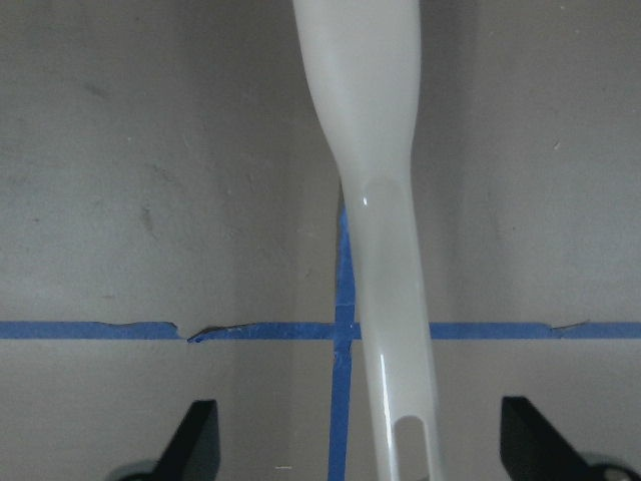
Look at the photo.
How far is the handle located at (386, 252) from the end effector fingertips?
I estimate 5.6 cm.
